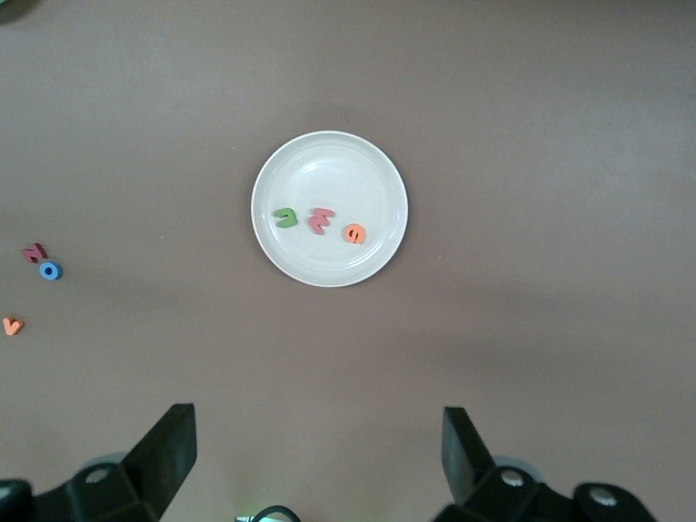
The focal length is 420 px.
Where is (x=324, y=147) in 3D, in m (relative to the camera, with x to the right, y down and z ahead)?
(-0.033, -0.145, 0.527)

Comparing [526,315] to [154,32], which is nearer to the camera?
[154,32]

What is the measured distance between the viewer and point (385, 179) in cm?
53.2

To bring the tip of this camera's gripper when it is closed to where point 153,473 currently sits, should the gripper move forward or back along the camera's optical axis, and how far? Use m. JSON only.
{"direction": "back", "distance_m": 0.046}

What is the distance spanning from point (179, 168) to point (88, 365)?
327 millimetres

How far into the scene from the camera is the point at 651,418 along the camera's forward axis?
2.006 ft

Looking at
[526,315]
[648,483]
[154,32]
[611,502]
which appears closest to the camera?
[611,502]

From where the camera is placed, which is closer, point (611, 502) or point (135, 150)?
point (611, 502)

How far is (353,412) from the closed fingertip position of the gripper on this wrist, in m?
0.486

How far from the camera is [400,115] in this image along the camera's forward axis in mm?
529

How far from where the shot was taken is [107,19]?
0.511 m

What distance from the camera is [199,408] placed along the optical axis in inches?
24.62

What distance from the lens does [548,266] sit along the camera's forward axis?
0.568 meters

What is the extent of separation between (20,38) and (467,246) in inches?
24.49

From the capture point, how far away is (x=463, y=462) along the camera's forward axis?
11.9cm

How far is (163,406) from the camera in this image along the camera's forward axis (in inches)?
24.66

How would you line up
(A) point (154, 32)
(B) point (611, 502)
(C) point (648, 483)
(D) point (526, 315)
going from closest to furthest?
(B) point (611, 502) → (A) point (154, 32) → (D) point (526, 315) → (C) point (648, 483)

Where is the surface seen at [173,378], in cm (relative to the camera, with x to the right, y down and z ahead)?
(-26.1, 17.1, 61.6)

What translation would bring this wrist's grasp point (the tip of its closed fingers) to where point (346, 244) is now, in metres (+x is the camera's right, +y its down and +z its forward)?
(0.005, -0.084, 0.398)

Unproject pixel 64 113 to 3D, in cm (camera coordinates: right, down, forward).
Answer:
(-36.8, -19.2, 53.6)

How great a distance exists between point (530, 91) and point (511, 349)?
34.4 centimetres

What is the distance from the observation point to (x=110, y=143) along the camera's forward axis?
54.3cm

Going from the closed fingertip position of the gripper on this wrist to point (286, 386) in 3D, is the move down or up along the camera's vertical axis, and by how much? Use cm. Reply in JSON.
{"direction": "down", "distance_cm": 12.1}

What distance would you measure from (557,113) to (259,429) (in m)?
0.601

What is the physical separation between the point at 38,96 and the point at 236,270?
33.2cm

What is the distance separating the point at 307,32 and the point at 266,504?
2.245 feet

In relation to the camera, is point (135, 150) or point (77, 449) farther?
point (77, 449)
